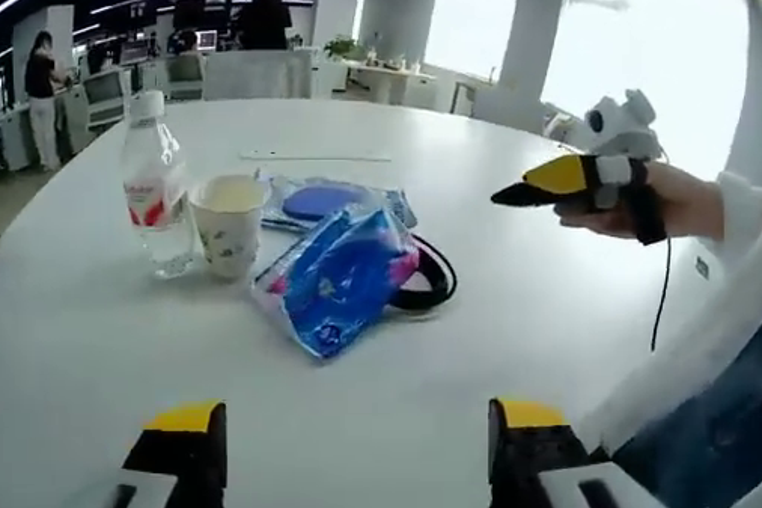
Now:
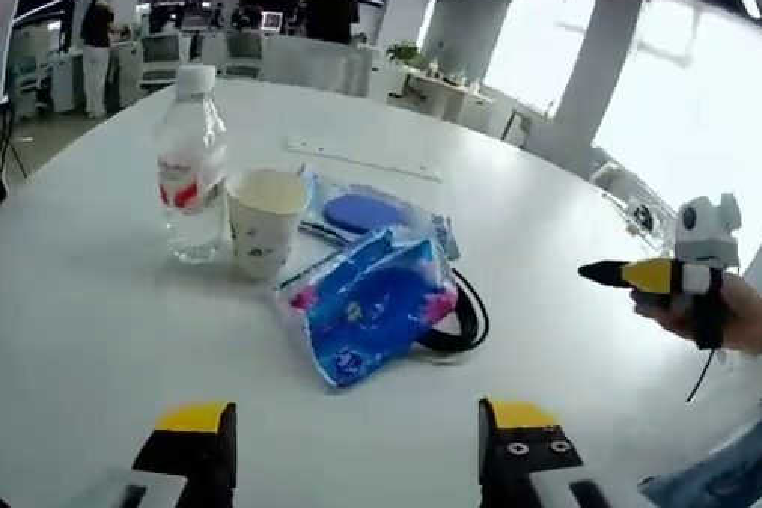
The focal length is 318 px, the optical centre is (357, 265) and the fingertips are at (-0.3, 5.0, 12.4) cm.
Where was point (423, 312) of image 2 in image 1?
[390, 276]
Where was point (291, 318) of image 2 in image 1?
[269, 305]
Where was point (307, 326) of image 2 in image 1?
[284, 306]
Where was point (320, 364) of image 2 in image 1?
[302, 340]
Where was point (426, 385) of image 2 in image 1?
[407, 342]
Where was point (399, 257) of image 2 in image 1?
[358, 230]
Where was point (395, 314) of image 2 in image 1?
[364, 282]
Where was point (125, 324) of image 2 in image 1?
[120, 346]
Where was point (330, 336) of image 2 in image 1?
[308, 314]
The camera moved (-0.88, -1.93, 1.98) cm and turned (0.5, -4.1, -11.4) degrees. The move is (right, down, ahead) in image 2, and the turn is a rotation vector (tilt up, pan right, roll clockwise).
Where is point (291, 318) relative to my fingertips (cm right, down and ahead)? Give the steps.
In image 1: (269, 305)
Lens distortion: small
Without the rotation = (269, 305) rotated by (-0.5, 4.1, 11.4) degrees = (287, 291)
Parallax in y = 291 − 318 = -27 px
Pixels from centre = 291 − 265 = 26 px
Depth = (focal length × move down − pixels from centre × move ahead) ÷ parallax = (318 × (-1.93) − 26 × 1.98) ÷ (-27) = (-613.74 − 51.48) ÷ (-27) = -665.22 ÷ (-27) = 24.6 cm
Right of the camera ≈ -5.3 cm
Down from the camera ≈ 4.2 cm
From the fingertips = (right, down, depth) − fingertips = (-5.3, 4.2, 24.6) − (-0.3, 5.0, 12.4) = (-5.0, -0.8, 12.2) cm
Between the fingers? no
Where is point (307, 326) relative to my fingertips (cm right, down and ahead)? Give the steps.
In image 1: (284, 306)
Lens distortion: small
Without the rotation = (284, 306) rotated by (-0.5, 4.1, 11.4) degrees = (301, 295)
Parallax in y = 295 − 326 = -31 px
Pixels from centre = 295 − 265 = 30 px
Depth = (focal length × move down − pixels from centre × move ahead) ÷ parallax = (318 × (-1.93) − 30 × 1.98) ÷ (-31) = (-613.74 − 59.4) ÷ (-31) = -673.14 ÷ (-31) = 21.7 cm
Right of the camera = (x − centre x) × depth ÷ focal length = (307 − 357) × 21.7 ÷ 318 = -3.4 cm
Down from the camera = (y − centre y) × depth ÷ focal length = (326 − 265) × 21.7 ÷ 318 = 4.2 cm
From the fingertips = (right, down, depth) − fingertips = (-3.4, 4.2, 21.7) − (-0.3, 5.0, 12.4) = (-3.1, -0.8, 9.3) cm
Between the fingers? no
